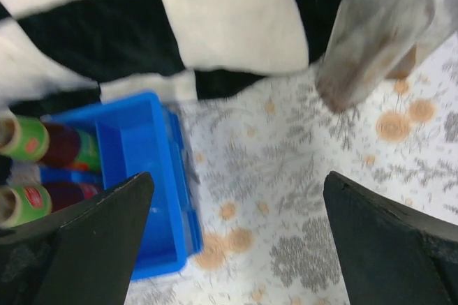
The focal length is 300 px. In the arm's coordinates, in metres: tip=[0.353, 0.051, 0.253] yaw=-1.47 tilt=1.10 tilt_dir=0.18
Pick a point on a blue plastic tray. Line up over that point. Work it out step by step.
Blue plastic tray: at (133, 123)
Going straight down, the gripper lands at: (267, 196)
Error right in the image ~ -0.178 m
Error up in the image ~ 0.096 m
Image right, in the arm's axes = (cos(yaw), sin(yaw)) = (cos(-1.47), sin(-1.47)) = (0.101, -0.995)
Image up, in the arm's axes = (-sin(yaw), cos(yaw)) = (0.995, 0.101)
Move = error right * image right + error up * image up = -0.178 * (0.101, -0.995) + 0.096 * (0.995, 0.101) = (0.078, 0.187) m
Goal = tip + move = (0.353, 0.051) + (0.078, 0.187) = (0.431, 0.238) m
Length of the move = sqrt(0.078**2 + 0.187**2) = 0.203 m
Lined up before the move (within 0.02 m)? 0.203 >= 0.02, so no
